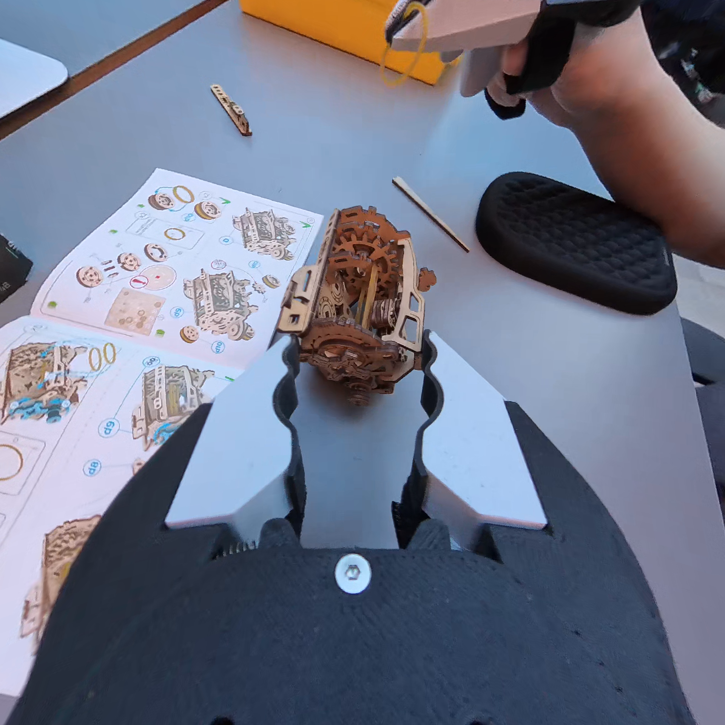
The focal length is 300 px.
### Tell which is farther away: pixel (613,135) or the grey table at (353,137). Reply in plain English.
In terms of distance to the camera, between pixel (613,135) and the grey table at (353,137) the larger belongs to the grey table at (353,137).

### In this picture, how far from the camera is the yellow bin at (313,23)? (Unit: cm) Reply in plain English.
The camera sees the yellow bin at (313,23) at a depth of 36.5 cm.

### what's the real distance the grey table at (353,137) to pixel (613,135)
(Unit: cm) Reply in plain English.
The distance from the grey table at (353,137) to pixel (613,135) is 22.6 cm.

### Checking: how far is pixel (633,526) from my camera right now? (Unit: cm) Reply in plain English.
Pixel (633,526) appears at a camera distance of 18.6 cm.

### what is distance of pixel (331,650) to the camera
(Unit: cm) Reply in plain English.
Pixel (331,650) has a depth from the camera of 4.2 cm.

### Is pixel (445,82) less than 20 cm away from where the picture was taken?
Nope

